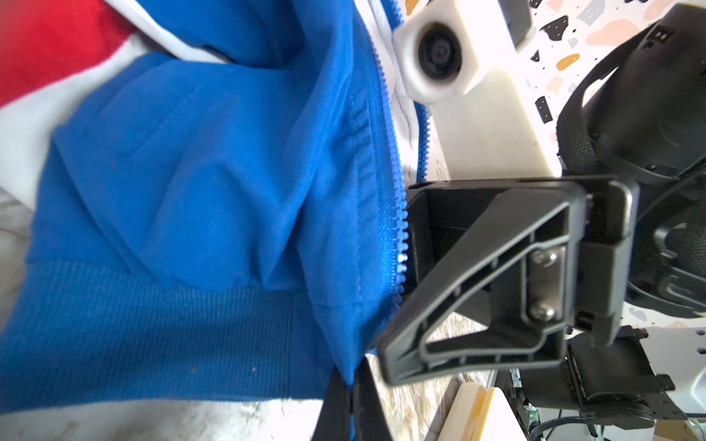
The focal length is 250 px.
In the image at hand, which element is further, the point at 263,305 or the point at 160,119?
the point at 263,305

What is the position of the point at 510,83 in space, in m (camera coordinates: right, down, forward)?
(0.067, -0.057, 0.102)

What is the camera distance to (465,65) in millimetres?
95

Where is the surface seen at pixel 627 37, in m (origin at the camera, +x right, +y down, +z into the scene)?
(0.528, -0.345, 0.470)

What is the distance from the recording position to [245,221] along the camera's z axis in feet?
0.283

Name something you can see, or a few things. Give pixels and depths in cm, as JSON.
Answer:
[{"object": "ribbed knit hem", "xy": [153, 335], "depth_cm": 9.3}]

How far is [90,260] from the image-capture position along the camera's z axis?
0.080 metres

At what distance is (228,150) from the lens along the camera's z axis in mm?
80

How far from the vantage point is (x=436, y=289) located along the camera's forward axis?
7.4 centimetres

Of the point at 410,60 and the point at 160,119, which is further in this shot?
the point at 410,60

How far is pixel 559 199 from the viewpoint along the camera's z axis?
8.2 cm

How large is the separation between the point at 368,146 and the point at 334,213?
26mm

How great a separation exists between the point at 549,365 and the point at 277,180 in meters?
0.122

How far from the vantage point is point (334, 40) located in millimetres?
87

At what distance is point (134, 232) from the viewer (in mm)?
79

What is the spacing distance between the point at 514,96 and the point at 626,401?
0.355 meters

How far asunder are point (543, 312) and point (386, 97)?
97 millimetres
